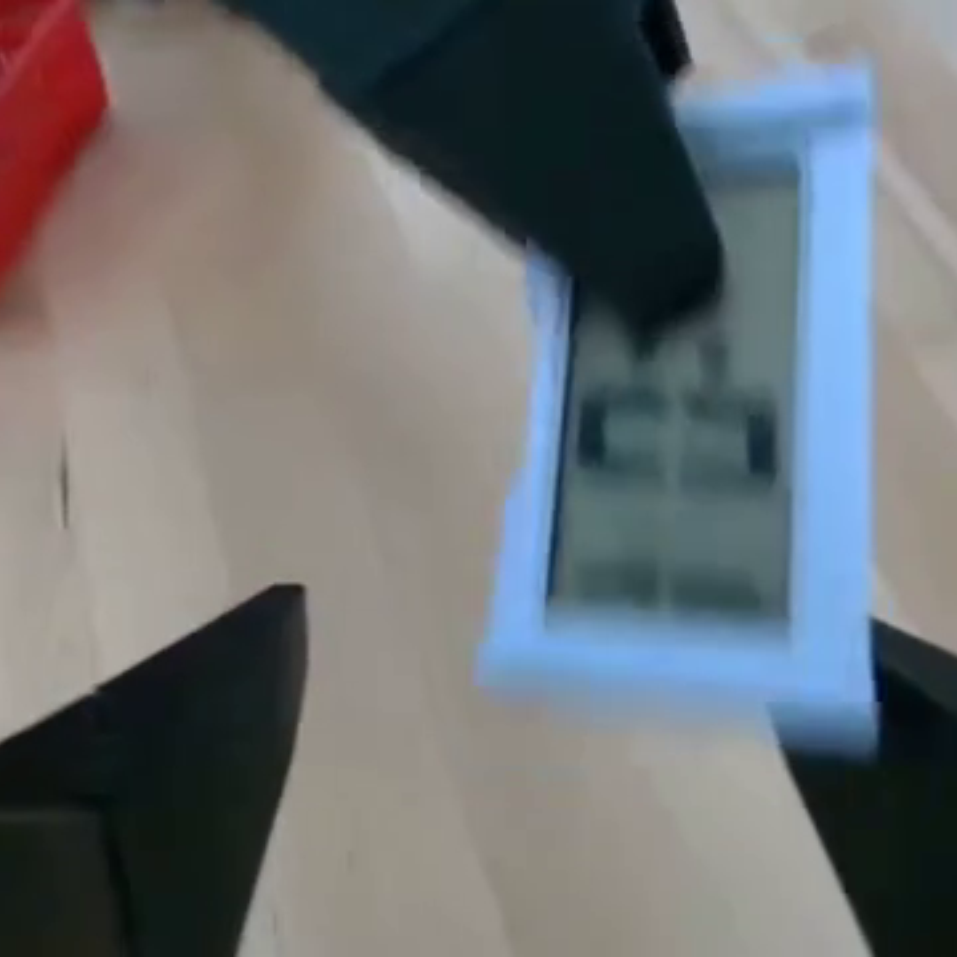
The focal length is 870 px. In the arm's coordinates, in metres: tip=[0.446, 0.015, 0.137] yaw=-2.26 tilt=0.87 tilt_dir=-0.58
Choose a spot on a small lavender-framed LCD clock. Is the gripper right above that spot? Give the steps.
Small lavender-framed LCD clock: at (684, 554)
Where the gripper would land: (543, 624)
Error right in the picture ≈ 0.015 m
Error up in the picture ≈ -0.001 m
Picture right, in the arm's axes = (cos(yaw), sin(yaw)) = (cos(-2.26), sin(-2.26)) = (-0.636, -0.772)
Picture up, in the arm's axes = (-sin(yaw), cos(yaw)) = (0.772, -0.636)
Move = error right · picture right + error up · picture up = 0.015 · (-0.636, -0.772) + (-0.001) · (0.772, -0.636) = (-0.010, -0.011) m
New position = tip + move = (0.446, 0.015) + (-0.010, -0.011) = (0.436, 0.004) m
Length of the move = √((-0.010)² + (-0.011)²) = 0.015 m
Lined up (within 0.02 m)? 0.015 < 0.02, so yes
